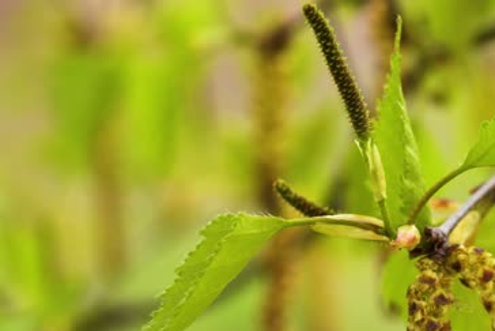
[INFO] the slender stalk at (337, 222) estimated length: 20mm
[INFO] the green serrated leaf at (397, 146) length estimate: 42mm
